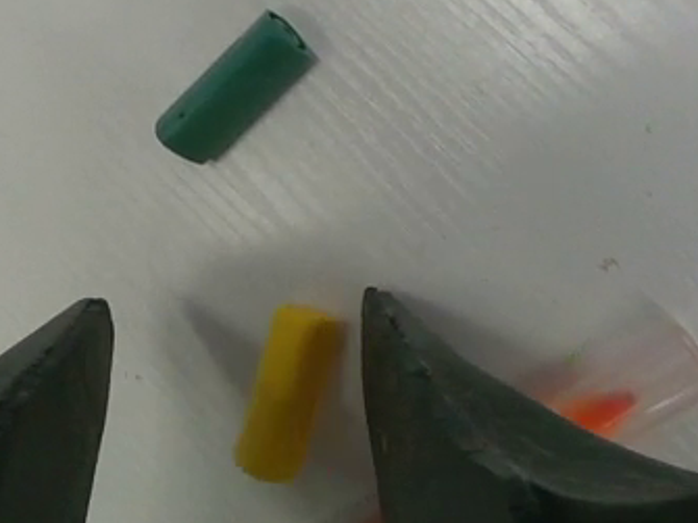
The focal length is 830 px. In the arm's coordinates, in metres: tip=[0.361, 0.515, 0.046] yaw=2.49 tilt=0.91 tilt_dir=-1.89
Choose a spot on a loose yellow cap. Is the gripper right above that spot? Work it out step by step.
Loose yellow cap: at (286, 390)
Spot straight below the gripper: (257, 303)
Gap right in the image ≈ 0.007 m
Gap up in the image ≈ -0.015 m
Image right, in the arm's axes = (cos(yaw), sin(yaw)) = (cos(2.49), sin(2.49)) = (-0.795, 0.606)
Image up, in the arm's axes = (-sin(yaw), cos(yaw)) = (-0.606, -0.795)
Move = gap right × image right + gap up × image up = 0.007 × (-0.795, 0.606) + (-0.015) × (-0.606, -0.795) = (0.004, 0.016) m
Target = tip + move = (0.361, 0.515) + (0.004, 0.016) = (0.365, 0.531) m
Distance to move = √(0.004² + 0.016²) = 0.016 m
Lined up (within 0.02 m)? 0.016 < 0.02, so yes
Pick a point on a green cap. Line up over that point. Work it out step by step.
Green cap: at (234, 88)
Spot straight below the gripper: (257, 303)
Gap right in the image ≈ 0.000 m
Gap up in the image ≈ 0.041 m
Image right, in the arm's axes = (cos(yaw), sin(yaw)) = (cos(2.49), sin(2.49)) = (-0.795, 0.606)
Image up, in the arm's axes = (-sin(yaw), cos(yaw)) = (-0.606, -0.795)
Move = gap right × image right + gap up × image up = 0.000 × (-0.795, 0.606) + 0.041 × (-0.606, -0.795) = (-0.025, -0.033) m
Target = tip + move = (0.361, 0.515) + (-0.025, -0.033) = (0.336, 0.482) m
Distance to move = √((-0.025)² + (-0.033)²) = 0.041 m
Lined up before moving (within 0.02 m)? 0.041 ≥ 0.02, so no
